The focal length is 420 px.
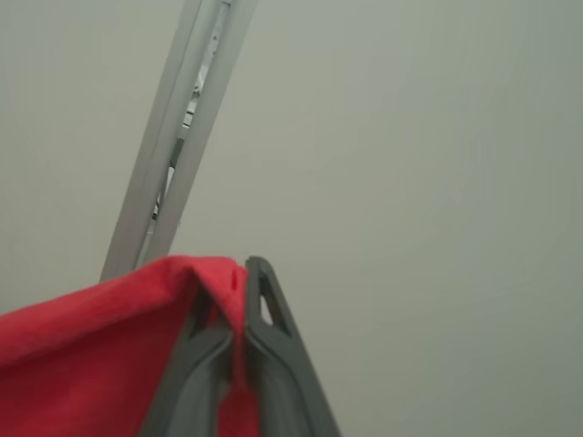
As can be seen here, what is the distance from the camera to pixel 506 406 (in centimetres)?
44.2

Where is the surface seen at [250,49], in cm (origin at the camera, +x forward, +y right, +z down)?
(46.9, -4.6, -18.7)

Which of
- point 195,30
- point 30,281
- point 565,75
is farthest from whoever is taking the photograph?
point 30,281

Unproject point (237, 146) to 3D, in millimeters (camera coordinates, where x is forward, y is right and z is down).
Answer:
(484, -63, -83)

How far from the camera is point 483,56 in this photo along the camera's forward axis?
16.79 inches

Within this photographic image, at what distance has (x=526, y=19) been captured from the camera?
416mm

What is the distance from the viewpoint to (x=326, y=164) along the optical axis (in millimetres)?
465

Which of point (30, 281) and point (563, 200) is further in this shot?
point (30, 281)

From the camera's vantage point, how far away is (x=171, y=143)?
495mm

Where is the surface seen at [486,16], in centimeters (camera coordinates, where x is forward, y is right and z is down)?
(42.3, 17.9, -18.8)

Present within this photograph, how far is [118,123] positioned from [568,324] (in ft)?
1.721

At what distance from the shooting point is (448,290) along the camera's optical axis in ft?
1.470

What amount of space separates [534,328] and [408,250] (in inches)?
5.40

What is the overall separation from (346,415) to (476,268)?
0.210m

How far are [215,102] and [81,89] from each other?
7.01 inches

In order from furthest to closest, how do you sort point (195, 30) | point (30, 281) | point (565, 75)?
1. point (30, 281)
2. point (195, 30)
3. point (565, 75)

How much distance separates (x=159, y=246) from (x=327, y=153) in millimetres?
230

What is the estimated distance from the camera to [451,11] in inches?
16.87

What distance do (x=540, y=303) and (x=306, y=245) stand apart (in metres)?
0.231

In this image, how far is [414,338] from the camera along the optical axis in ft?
1.498

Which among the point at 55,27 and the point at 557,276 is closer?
the point at 557,276

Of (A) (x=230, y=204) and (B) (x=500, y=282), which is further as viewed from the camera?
(A) (x=230, y=204)

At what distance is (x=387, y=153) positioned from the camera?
451 millimetres
